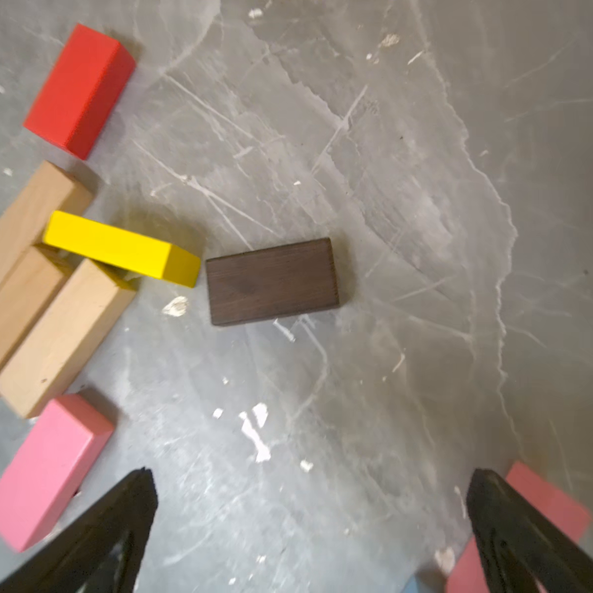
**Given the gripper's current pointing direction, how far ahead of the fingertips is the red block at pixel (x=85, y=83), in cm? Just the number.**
14.4

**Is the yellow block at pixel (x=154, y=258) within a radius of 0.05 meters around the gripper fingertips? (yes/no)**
no

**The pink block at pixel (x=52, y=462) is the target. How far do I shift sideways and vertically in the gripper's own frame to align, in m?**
left 0.118, down 0.045

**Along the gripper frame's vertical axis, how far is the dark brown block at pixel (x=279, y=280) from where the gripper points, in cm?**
up 2.6

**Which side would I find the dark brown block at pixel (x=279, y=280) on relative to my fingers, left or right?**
left

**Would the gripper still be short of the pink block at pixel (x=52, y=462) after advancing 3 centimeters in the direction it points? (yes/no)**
yes

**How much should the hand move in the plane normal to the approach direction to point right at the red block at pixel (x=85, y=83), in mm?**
left 119, up 104

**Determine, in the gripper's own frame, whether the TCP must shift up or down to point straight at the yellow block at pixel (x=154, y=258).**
up

